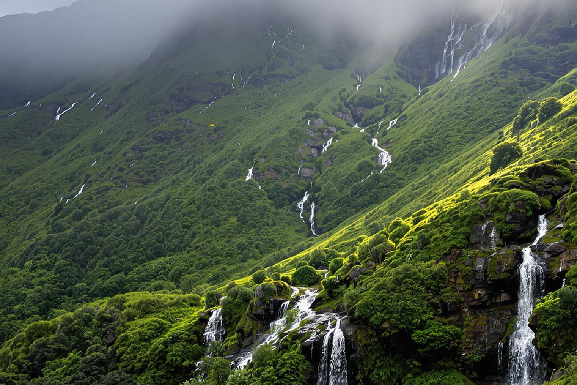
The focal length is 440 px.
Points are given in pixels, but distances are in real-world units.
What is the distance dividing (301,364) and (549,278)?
30.3 meters

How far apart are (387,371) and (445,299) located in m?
10.3

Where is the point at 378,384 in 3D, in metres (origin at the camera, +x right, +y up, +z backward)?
(10.23, -21.03, -49.91)

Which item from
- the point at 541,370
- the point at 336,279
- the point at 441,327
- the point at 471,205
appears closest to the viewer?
the point at 541,370

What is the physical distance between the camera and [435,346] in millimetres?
47583

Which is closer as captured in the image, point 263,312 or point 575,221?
point 575,221

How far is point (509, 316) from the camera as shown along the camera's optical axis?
4651 cm

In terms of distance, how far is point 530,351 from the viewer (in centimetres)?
4210

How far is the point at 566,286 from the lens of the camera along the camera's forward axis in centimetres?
4104

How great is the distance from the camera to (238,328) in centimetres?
7428

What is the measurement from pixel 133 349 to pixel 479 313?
2244 inches

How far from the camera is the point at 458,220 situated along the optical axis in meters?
58.4

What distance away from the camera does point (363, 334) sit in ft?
177

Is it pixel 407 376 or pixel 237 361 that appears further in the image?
pixel 237 361

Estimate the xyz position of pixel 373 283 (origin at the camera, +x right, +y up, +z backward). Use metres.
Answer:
(11.27, -11.80, -57.71)

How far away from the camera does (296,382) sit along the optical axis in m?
53.8

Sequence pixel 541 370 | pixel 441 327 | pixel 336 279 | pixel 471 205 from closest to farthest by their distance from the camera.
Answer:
pixel 541 370
pixel 441 327
pixel 471 205
pixel 336 279

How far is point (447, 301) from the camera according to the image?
5035 centimetres

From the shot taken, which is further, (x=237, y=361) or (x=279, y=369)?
(x=237, y=361)

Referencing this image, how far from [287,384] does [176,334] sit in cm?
2947

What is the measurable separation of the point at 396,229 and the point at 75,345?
6024 cm

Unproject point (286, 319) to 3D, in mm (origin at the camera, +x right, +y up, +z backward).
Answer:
(332, -19268, -71017)

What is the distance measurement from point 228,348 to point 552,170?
55682mm
